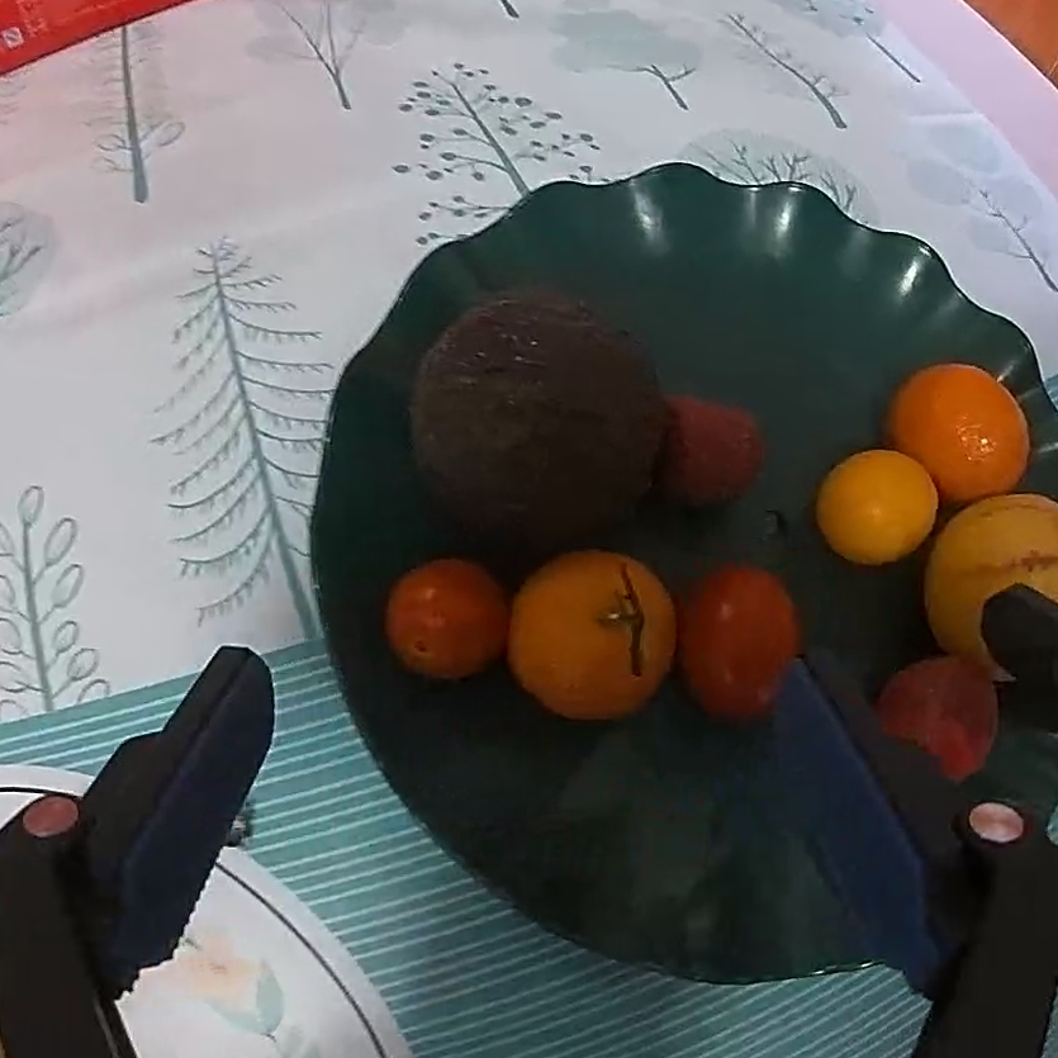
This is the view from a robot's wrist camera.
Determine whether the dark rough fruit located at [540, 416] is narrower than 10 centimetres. Yes
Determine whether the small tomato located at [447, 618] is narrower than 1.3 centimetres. No
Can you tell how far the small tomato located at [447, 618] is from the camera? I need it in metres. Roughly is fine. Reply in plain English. The small tomato located at [447, 618] is at a depth of 0.17 metres.
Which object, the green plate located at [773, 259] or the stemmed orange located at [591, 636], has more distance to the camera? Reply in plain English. Between the stemmed orange located at [591, 636] and the green plate located at [773, 259], the one that lies farther from the camera is the green plate.
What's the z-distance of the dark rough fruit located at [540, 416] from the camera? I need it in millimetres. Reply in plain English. In this image, the depth of the dark rough fruit located at [540, 416] is roughly 168 millimetres.
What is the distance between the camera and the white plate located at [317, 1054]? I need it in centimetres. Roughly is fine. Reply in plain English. Relative to the camera, the white plate located at [317, 1054] sits at a depth of 15 centimetres.
